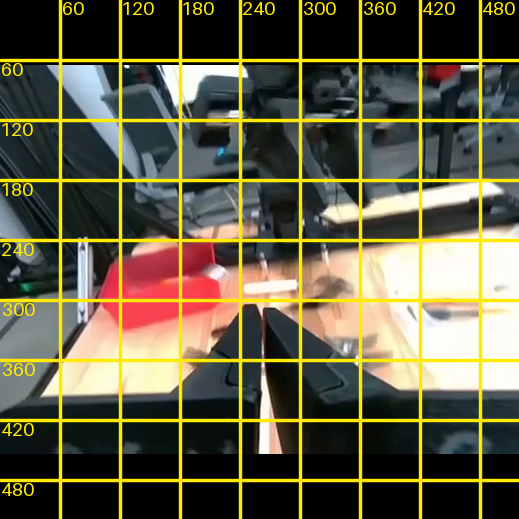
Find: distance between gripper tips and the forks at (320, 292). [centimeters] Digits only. 43.7
